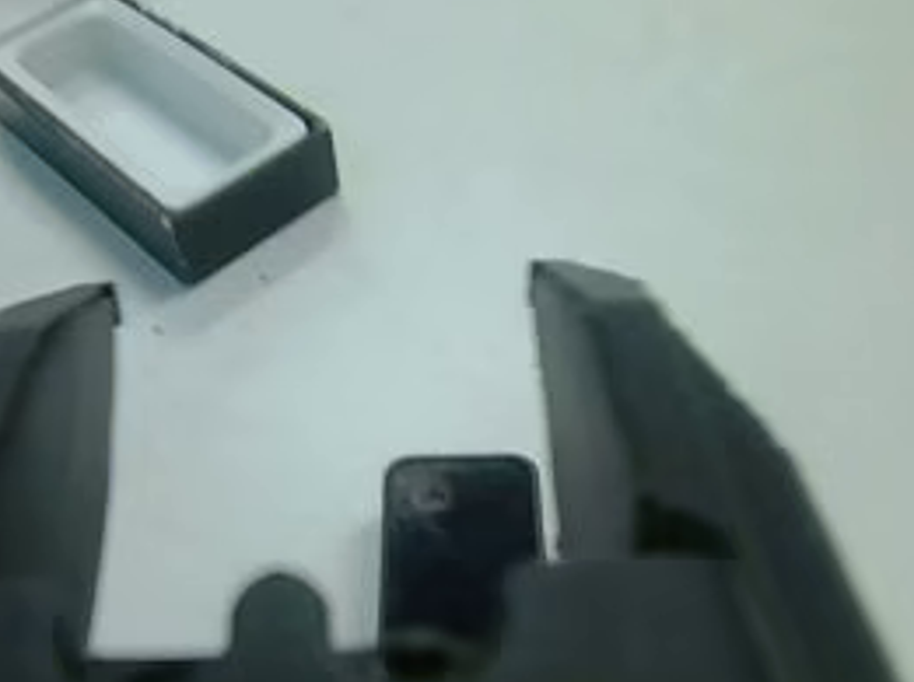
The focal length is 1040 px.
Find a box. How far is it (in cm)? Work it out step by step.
Pixel: (173, 138)
Endpoints: (90, 197), (218, 53)
Apparent size = sqrt((218 - 90)^2 + (197 - 53)^2) = 193 px
Real size ≈ 5.3 cm
Depth = focal length * real size / apparent size = 1040 * 5.3 / 193 = 28.6 cm
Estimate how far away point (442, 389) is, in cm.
22.3
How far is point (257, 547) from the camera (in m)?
0.203
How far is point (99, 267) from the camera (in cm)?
26.3
